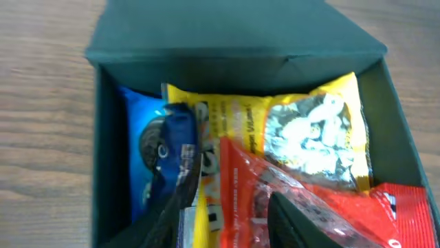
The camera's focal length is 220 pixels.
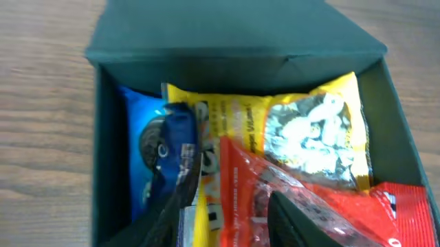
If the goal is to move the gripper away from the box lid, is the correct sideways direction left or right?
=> right
